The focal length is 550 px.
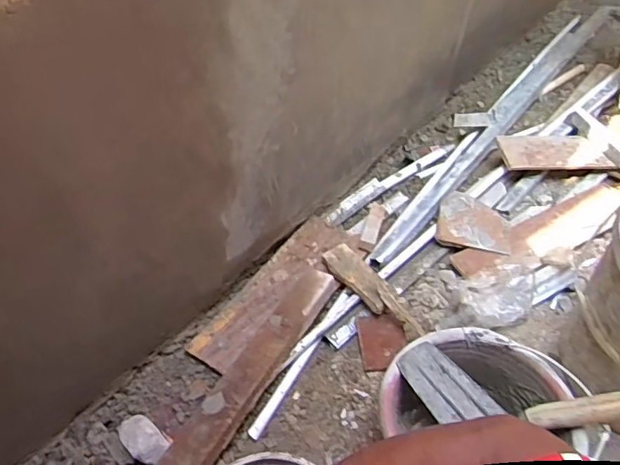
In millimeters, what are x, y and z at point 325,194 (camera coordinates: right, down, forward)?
(30, -74, 1091)

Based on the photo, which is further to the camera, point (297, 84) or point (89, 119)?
point (297, 84)

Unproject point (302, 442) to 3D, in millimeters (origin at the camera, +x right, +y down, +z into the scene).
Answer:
(-12, 318, 834)

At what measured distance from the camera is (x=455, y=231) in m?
1.048

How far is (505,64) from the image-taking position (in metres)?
1.478

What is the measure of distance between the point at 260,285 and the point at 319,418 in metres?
0.257

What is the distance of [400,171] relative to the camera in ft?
3.999

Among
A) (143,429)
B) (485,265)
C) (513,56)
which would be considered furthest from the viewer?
(513,56)

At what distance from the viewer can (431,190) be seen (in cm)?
113.0

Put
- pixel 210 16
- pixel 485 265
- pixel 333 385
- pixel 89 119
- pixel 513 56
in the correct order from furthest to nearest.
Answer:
pixel 513 56 → pixel 485 265 → pixel 333 385 → pixel 210 16 → pixel 89 119

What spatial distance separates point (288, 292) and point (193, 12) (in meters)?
0.524

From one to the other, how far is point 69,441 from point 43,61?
1.861 ft

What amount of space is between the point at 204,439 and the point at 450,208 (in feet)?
2.031

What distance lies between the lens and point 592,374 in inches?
32.81

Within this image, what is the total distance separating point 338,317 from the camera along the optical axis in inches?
37.34

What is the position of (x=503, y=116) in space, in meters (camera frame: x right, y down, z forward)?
(0.447, -0.268, 1.304)

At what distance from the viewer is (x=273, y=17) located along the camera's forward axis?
0.687 m

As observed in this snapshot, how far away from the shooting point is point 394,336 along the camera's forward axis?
3.053 ft

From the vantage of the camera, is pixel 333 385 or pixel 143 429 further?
pixel 333 385

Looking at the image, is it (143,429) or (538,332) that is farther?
(538,332)

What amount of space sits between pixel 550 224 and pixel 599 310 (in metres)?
0.358

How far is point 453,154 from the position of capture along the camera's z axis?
1245mm

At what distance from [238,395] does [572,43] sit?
1308mm
